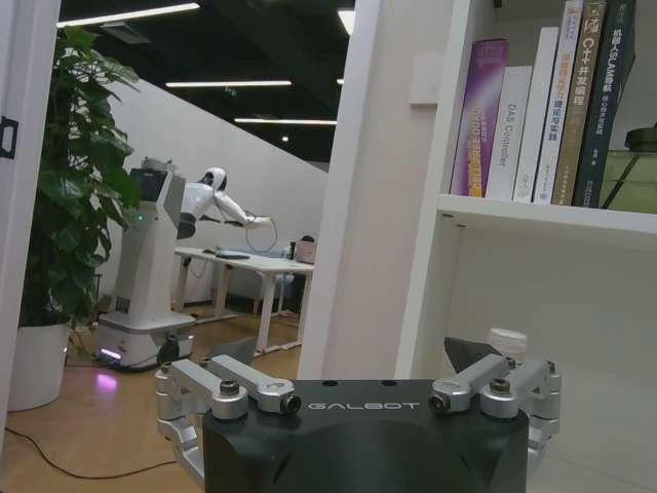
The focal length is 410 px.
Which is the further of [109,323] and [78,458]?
[109,323]

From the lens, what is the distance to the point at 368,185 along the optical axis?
0.748 m

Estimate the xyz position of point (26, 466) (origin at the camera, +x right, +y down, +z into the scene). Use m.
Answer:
(-1.129, 0.809, 1.518)

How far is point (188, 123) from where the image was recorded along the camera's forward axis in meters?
3.942

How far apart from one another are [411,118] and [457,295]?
31.9 cm

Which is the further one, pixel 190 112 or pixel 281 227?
pixel 281 227

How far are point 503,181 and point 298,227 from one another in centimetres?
502.0

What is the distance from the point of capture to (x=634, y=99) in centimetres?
57.9

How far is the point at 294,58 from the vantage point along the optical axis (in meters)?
5.270

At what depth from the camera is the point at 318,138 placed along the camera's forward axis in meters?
6.306

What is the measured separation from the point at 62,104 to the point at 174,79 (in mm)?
5438

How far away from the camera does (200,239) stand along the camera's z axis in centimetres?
406.6

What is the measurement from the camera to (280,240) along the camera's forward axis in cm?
515.6

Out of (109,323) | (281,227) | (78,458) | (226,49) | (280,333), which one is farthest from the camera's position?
(226,49)

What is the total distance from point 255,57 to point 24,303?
5366 mm

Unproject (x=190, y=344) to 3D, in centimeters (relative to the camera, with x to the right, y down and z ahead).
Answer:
(-96.3, 65.6, 283.7)

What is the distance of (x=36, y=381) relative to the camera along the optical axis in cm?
189.5

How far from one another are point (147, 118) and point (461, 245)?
3633mm

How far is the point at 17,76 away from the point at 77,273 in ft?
2.953

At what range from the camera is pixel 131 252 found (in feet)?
8.064

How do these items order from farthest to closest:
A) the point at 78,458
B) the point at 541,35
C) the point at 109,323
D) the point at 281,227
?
1. the point at 281,227
2. the point at 109,323
3. the point at 78,458
4. the point at 541,35

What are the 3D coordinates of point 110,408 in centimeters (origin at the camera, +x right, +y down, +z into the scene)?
(-108.9, 78.8, 202.1)

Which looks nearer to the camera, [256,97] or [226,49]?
[226,49]
